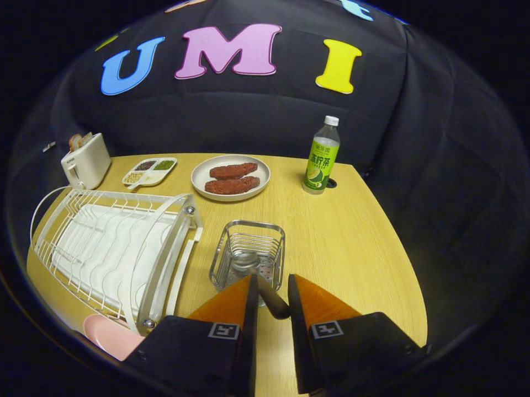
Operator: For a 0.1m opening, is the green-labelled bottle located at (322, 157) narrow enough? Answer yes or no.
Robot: Yes.
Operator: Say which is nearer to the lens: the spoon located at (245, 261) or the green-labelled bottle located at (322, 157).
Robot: spoon
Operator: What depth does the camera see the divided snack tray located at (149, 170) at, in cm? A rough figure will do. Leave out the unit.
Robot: 41
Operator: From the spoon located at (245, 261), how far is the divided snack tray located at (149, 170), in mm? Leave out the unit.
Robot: 417
